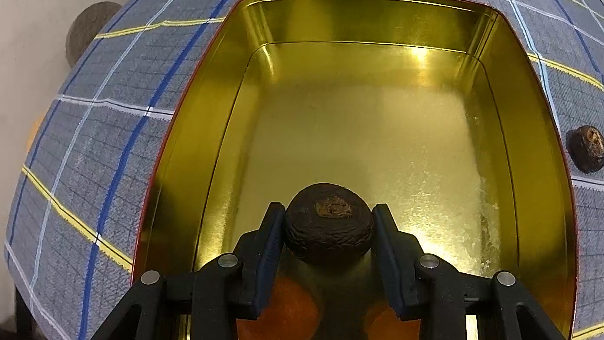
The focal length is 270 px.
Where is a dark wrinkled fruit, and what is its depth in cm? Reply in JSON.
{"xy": [329, 221], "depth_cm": 10.2}
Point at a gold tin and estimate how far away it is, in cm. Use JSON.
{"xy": [369, 21], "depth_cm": 16.6}
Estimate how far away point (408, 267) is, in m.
0.075
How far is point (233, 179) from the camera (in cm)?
14.5
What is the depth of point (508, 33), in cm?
12.6
